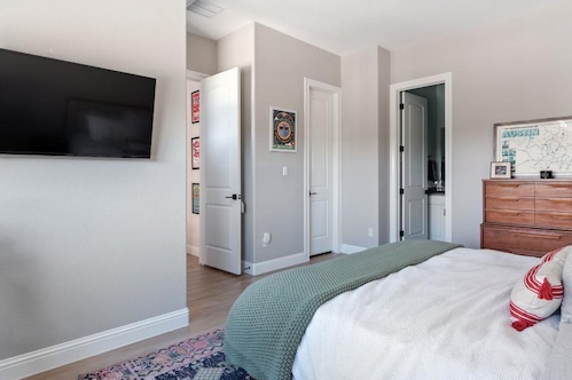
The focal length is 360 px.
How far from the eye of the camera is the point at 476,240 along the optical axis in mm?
3837

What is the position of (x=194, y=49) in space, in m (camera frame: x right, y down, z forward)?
(-1.07, -1.66, 4.18)

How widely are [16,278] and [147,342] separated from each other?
0.86 m

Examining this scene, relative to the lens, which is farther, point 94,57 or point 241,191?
point 241,191

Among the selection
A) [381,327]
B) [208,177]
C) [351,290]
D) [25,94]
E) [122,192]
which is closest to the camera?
[381,327]

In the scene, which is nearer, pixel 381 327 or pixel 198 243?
pixel 381 327

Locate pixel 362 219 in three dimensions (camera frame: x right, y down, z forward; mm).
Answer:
(1009, 375, 4599)

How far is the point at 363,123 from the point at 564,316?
3632 millimetres

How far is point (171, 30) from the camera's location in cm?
252

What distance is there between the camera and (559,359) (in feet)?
3.11

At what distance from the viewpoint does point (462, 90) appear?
388cm

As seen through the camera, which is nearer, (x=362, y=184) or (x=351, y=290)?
(x=351, y=290)

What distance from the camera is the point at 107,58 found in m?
2.28

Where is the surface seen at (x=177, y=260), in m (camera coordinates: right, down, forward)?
(-0.77, 0.50, 2.65)

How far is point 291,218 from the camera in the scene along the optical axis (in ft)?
14.0

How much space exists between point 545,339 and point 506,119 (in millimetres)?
3135

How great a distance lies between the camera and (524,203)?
122 inches

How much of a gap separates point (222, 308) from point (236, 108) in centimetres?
199

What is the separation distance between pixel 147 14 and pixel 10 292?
1.85 m

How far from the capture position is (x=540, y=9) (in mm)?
3259

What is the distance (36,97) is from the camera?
6.48ft

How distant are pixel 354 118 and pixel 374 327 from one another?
12.2 ft

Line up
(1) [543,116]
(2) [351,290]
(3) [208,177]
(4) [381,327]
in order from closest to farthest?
(4) [381,327], (2) [351,290], (1) [543,116], (3) [208,177]
